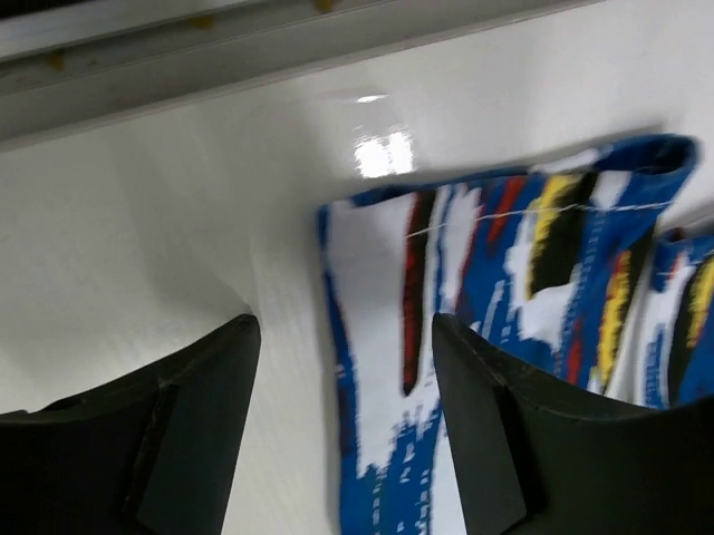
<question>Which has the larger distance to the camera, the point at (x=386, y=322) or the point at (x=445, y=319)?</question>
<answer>The point at (x=386, y=322).</answer>
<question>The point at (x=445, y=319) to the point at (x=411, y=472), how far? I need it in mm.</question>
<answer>Roughly 109 millimetres.</answer>
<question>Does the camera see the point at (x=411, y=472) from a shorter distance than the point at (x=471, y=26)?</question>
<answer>Nope.</answer>
